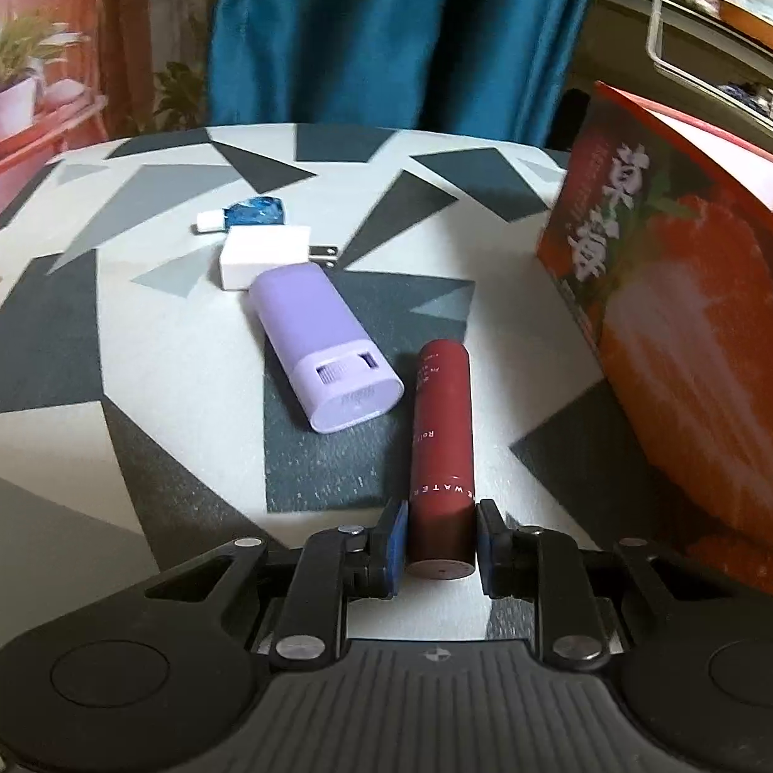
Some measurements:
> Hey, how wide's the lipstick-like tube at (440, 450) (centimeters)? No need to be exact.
About 2 cm.
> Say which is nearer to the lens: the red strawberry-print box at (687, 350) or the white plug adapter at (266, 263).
The red strawberry-print box.
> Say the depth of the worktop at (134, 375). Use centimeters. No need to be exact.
About 18 cm.
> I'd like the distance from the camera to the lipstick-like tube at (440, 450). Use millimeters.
About 159 mm.
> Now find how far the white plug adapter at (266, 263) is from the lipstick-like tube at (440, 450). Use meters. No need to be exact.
About 0.14 m.
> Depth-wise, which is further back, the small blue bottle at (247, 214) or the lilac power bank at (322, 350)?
The small blue bottle.
